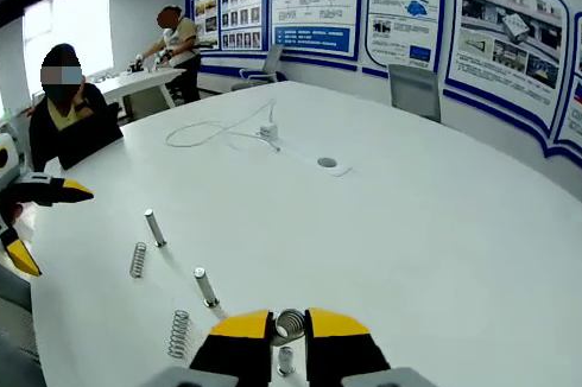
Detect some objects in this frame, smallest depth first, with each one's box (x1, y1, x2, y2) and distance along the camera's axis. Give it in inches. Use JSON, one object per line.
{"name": "silver metal pin", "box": [277, 347, 295, 376], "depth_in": 6.1}
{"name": "silver metal pin", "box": [194, 267, 219, 307], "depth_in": 9.2}
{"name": "silver metal pin", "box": [145, 209, 166, 248], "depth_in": 12.1}
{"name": "white power adapter", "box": [259, 123, 278, 144], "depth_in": 22.1}
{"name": "gray office chair", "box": [388, 64, 441, 122], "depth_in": 48.4}
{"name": "white desk", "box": [97, 68, 183, 108], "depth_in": 66.2}
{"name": "gray office chair", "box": [232, 44, 284, 90], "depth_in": 102.5}

